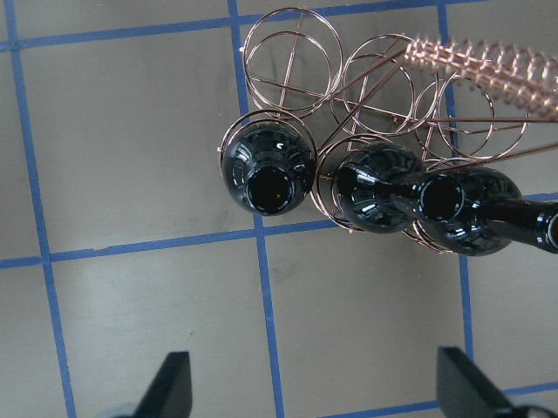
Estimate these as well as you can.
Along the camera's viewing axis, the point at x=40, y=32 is 44 cm out.
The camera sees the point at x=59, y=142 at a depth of 45 cm.
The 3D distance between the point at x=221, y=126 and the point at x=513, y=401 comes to 49 cm.
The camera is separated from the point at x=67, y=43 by 44 cm.
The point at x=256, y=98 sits 46 cm from the camera.
